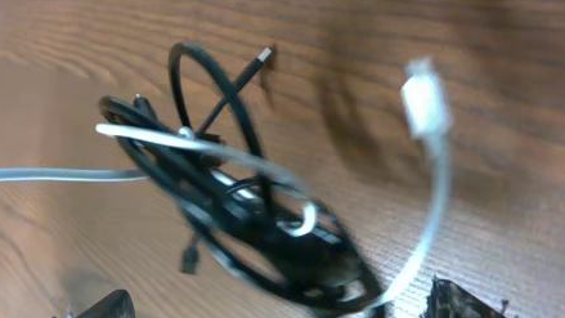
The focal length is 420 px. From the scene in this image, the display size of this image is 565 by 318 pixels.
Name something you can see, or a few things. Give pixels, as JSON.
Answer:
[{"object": "black cable", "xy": [240, 110]}]

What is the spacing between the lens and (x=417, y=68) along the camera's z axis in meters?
0.233

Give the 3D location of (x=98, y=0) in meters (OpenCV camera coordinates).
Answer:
(-0.195, -0.167, 0.442)

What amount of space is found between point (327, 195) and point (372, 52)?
0.089m

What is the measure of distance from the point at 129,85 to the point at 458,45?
294 millimetres

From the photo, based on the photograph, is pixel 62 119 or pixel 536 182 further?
pixel 62 119

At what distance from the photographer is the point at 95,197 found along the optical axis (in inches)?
16.35

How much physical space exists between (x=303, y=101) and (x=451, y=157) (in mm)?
101

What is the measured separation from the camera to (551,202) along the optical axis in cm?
19.0

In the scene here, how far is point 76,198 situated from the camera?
1.442 ft

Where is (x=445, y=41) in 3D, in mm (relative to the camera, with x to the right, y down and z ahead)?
(86, -61, 225)

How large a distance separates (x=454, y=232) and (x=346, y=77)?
0.109 meters

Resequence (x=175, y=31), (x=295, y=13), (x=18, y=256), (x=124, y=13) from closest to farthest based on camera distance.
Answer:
1. (x=295, y=13)
2. (x=175, y=31)
3. (x=124, y=13)
4. (x=18, y=256)

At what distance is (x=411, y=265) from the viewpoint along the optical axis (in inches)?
8.82

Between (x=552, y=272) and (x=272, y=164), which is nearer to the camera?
(x=552, y=272)

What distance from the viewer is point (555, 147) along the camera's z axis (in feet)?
0.628

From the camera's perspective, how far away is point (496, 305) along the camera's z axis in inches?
7.80

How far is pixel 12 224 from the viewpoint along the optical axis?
20.96 inches
